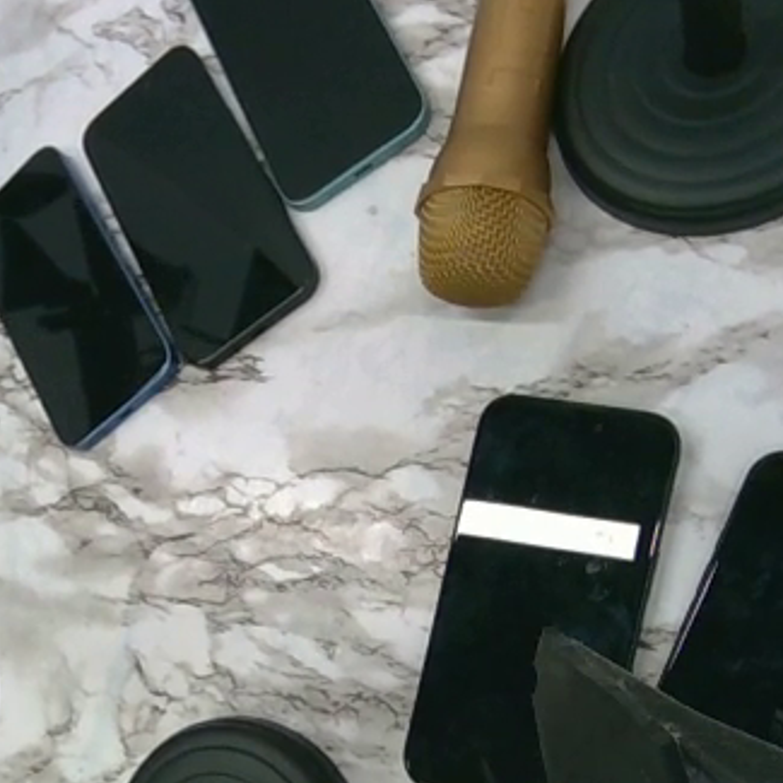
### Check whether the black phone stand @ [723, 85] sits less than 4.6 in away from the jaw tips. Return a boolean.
false

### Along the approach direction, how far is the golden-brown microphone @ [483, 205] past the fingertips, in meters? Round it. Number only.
0.21

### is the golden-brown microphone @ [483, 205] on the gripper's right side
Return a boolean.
true

